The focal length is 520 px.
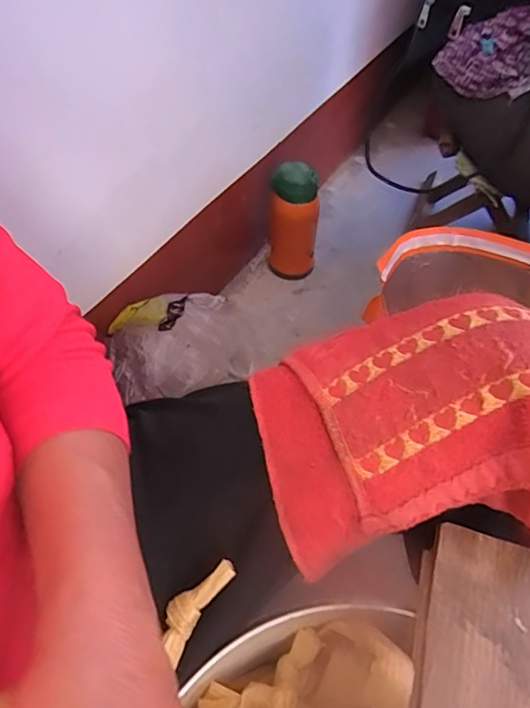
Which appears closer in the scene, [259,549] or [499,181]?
[259,549]

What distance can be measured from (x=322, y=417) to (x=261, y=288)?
0.632 meters

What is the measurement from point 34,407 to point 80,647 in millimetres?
125

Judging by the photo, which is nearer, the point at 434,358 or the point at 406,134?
the point at 434,358

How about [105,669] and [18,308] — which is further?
[18,308]

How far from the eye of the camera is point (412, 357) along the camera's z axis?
1.044 ft

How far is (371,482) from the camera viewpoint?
31.4 cm

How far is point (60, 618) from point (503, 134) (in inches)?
29.13

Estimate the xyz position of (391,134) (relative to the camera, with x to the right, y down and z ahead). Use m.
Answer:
(0.315, -0.546, 1.286)

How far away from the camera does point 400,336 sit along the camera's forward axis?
0.330 m

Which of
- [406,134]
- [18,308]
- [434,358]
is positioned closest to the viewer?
[18,308]

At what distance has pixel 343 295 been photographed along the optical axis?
0.922 m

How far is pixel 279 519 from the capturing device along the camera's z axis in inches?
12.98

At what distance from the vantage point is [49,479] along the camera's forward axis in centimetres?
24.1

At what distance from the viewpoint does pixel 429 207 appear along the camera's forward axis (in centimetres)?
101.8

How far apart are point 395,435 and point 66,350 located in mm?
198

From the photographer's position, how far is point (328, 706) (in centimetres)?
37.1

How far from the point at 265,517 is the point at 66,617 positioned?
0.556 feet

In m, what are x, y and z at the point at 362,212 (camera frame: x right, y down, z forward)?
(0.196, -0.288, 1.052)

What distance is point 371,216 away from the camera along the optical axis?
1037 millimetres

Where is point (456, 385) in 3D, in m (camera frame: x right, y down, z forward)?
(0.109, 0.018, 0.302)

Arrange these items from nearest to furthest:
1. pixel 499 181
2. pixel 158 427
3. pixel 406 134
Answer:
pixel 158 427, pixel 499 181, pixel 406 134

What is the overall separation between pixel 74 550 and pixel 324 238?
36.35 inches
